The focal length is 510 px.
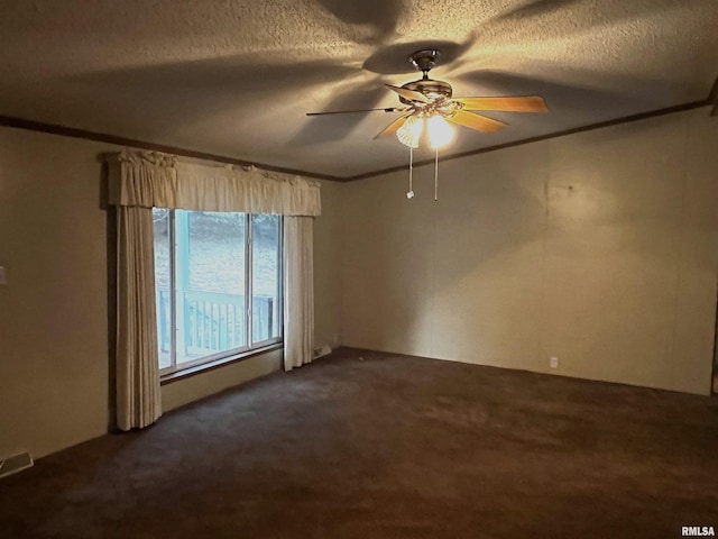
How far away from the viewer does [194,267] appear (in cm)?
496

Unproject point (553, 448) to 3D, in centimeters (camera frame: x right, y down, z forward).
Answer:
(137, 126, 358)

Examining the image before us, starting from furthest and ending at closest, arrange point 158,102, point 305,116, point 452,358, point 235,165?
point 452,358 > point 235,165 > point 305,116 > point 158,102

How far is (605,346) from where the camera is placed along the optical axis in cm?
513

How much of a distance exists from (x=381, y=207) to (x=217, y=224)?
216cm

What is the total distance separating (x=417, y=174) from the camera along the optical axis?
19.9 feet

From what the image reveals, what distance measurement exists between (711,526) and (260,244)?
169 inches

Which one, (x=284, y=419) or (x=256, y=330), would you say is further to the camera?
(x=256, y=330)

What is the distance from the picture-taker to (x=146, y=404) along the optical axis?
12.7 ft

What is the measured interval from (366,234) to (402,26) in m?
4.03

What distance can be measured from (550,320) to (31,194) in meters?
4.73

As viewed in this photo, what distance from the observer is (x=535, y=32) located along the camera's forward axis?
8.81 ft

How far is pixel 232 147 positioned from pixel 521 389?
350cm

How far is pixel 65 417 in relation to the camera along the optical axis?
3.51 m

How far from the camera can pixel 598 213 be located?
5.10 metres

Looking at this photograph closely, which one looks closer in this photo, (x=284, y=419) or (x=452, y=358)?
(x=284, y=419)

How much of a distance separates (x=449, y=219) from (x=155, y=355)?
3486 millimetres

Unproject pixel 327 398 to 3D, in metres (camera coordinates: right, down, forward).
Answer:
(-0.29, 1.17, 4.62)

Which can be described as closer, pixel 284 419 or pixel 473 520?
pixel 473 520

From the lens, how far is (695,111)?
4641mm

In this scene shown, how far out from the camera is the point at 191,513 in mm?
2730

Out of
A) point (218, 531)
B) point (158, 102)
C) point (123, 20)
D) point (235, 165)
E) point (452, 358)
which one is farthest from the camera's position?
point (452, 358)

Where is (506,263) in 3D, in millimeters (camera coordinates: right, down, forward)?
(1616, -68, 5574)
